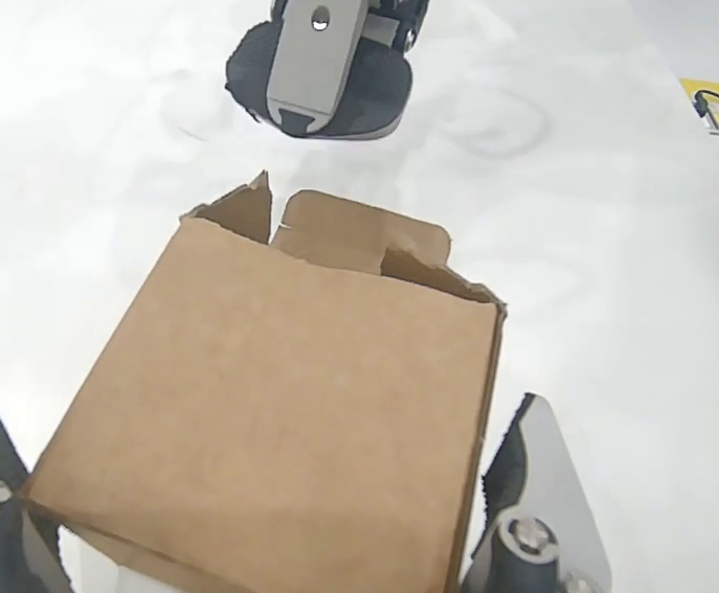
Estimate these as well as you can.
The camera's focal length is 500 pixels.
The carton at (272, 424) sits 9.3 centimetres from the camera.
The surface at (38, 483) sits 7.9 centimetres from the camera.
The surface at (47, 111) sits 27.4 centimetres from the camera.
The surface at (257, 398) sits 9.6 centimetres from the camera.
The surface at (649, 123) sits 34.5 centimetres from the camera.
